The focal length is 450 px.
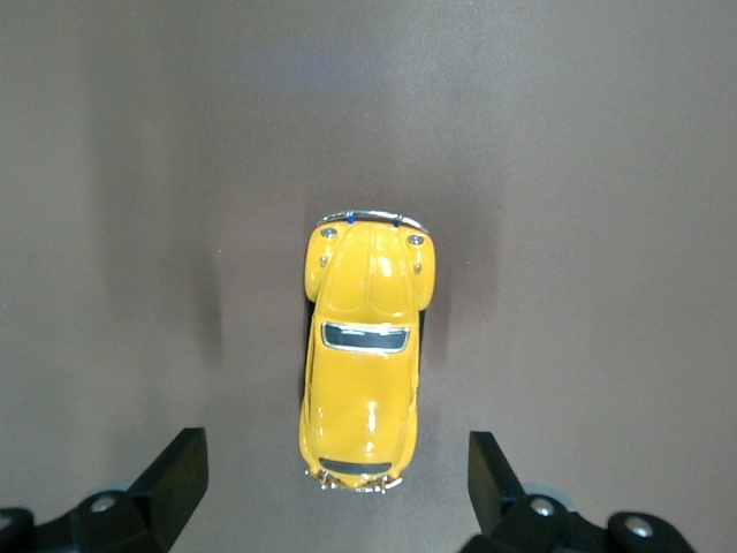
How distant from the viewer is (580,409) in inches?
7.53

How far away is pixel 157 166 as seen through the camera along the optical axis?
169mm

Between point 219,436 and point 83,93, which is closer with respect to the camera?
point 83,93

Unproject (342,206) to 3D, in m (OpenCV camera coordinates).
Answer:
(-0.011, -0.028, 0.175)

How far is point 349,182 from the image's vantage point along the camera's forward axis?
173 mm

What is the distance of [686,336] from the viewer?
7.35 inches

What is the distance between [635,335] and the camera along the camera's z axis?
18.6 centimetres

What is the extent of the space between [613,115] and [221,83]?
0.489 feet

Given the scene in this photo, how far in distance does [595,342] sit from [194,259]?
16.8cm

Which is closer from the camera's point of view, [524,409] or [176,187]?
[176,187]

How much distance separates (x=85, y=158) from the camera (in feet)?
0.551

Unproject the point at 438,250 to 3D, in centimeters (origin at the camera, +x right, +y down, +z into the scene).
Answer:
(2.7, -1.1, 17.9)

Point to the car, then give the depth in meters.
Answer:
[363, 363], 0.152 meters

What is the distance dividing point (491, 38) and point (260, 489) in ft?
0.676

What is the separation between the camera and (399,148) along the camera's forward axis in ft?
0.560

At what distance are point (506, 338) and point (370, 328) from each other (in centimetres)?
6.6

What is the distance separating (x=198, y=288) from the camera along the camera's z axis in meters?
0.178

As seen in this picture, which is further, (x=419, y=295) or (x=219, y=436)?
(x=219, y=436)
